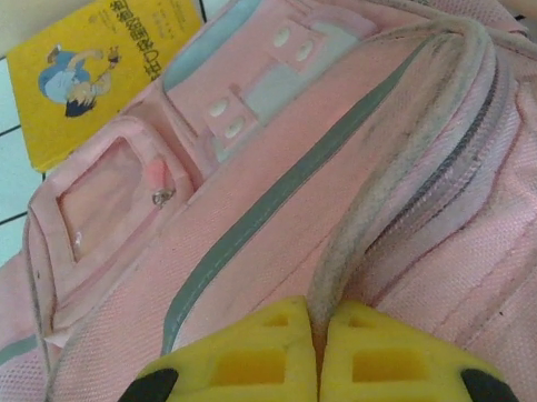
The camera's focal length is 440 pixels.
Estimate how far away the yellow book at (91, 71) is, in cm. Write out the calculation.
Physical span ~ 20.9 cm
Edges: (20, 116), (194, 7)
Span in the image = sqrt((194 - 20)**2 + (116 - 7)**2) = 205 px
Distance = focal length * physical span / span in the image = 440 * 20.9 / 205 = 44.9 cm
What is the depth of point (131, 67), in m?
0.417
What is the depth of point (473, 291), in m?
0.107
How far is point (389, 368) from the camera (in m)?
0.072
